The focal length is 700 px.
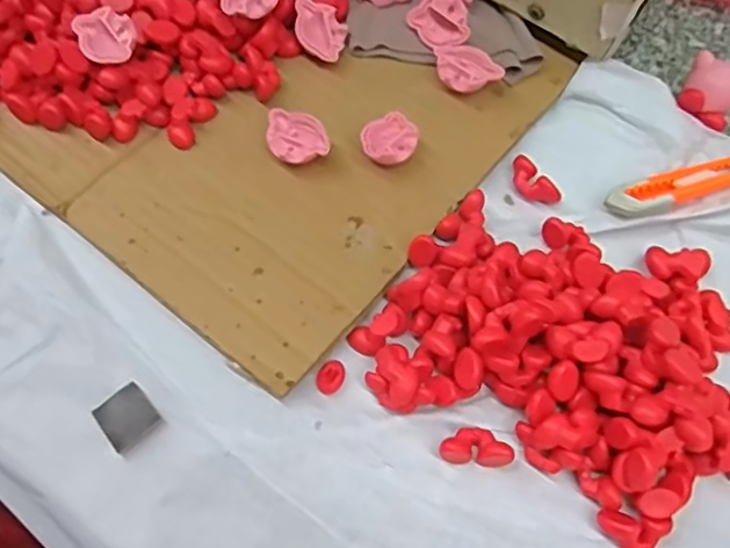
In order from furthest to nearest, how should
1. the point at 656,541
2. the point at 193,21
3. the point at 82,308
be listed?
the point at 193,21
the point at 82,308
the point at 656,541

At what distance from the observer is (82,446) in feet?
1.017

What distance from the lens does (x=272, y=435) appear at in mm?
314

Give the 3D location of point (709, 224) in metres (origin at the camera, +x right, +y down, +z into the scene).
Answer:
(0.178, -0.025, 0.364)

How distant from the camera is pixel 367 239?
351mm

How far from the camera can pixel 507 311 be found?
1.012 ft

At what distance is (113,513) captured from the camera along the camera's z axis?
0.994 ft

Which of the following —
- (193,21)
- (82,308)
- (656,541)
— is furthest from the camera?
(193,21)

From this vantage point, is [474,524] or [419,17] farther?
[419,17]

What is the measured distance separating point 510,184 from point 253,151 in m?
0.138

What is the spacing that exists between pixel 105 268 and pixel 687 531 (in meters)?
0.294

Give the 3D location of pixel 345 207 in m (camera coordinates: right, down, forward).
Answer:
(-0.010, -0.034, 0.360)

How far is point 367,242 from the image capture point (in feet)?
1.151

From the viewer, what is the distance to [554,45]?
1.313ft

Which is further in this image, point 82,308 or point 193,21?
point 193,21

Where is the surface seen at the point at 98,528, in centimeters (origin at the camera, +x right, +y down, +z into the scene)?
(-11.4, 10.9, 30.2)

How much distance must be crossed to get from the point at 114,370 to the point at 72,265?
0.201 feet

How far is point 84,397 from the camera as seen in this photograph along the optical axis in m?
0.317

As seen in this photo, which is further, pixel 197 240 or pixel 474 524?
pixel 197 240

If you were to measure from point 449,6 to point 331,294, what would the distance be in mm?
179

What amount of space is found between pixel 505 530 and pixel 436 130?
0.205 meters

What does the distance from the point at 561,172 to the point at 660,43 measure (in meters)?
0.118

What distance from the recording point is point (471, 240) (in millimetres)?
342
